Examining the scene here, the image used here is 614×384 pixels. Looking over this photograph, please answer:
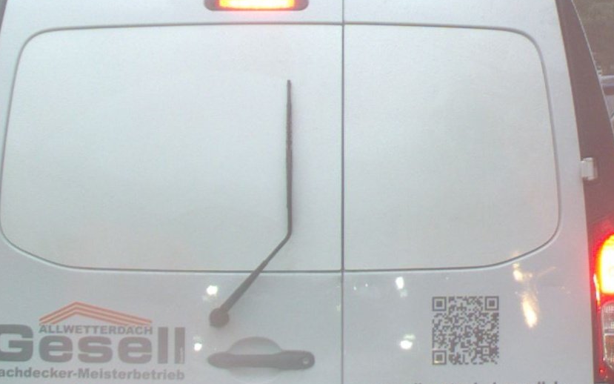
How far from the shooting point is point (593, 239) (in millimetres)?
5634

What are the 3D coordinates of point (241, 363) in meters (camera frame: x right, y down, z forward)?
(-0.14, 0.38, 5.62)

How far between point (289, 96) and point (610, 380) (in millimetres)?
947

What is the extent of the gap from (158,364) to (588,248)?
3.22 ft

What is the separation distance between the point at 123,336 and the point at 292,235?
0.44 meters

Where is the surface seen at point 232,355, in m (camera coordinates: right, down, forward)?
(-0.16, 0.36, 5.63)

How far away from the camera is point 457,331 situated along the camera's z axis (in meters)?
5.61

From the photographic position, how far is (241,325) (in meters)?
5.57

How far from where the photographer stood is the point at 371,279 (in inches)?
221

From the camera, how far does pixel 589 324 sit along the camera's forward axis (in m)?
5.63

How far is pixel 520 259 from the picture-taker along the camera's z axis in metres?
5.63

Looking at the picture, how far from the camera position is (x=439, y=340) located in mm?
5598

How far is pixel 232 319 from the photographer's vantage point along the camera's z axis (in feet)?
18.5

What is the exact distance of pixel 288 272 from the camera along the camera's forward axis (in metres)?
5.53

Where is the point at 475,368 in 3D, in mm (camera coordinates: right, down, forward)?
(372, 386, 5599)

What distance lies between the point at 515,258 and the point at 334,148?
18.4 inches

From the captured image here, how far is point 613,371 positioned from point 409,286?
491 millimetres

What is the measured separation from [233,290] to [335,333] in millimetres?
246
